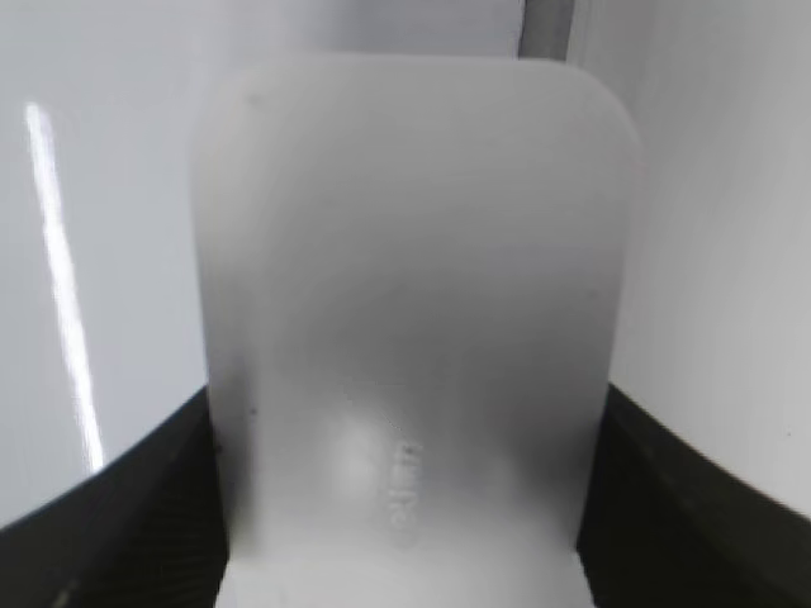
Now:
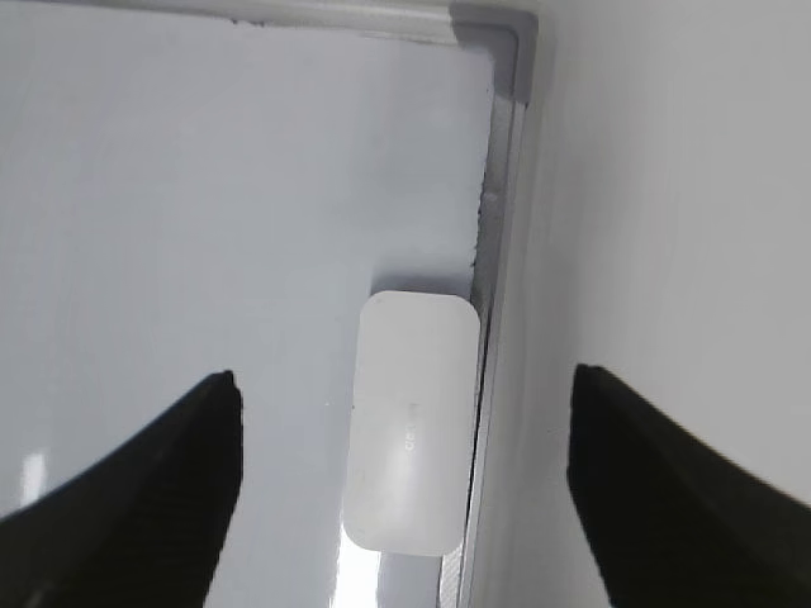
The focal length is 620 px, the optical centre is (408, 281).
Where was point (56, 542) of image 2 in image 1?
on the gripper
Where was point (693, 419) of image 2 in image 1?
out of view
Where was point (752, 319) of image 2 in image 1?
out of view
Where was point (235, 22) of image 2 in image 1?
out of view
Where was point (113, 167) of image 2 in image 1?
out of view
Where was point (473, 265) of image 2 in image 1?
out of view
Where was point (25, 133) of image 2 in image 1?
out of view
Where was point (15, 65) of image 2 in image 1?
out of view
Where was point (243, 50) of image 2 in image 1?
out of view
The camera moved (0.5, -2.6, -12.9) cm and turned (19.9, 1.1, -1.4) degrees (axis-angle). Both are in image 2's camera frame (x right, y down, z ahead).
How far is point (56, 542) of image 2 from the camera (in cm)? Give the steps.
Same point in image 1: it moves with the camera, so can't triangulate
Depth ≈ 6.8 cm
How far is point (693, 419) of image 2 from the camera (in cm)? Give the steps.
Same point in image 1: out of view, so can't triangulate
Depth ≈ 34.3 cm
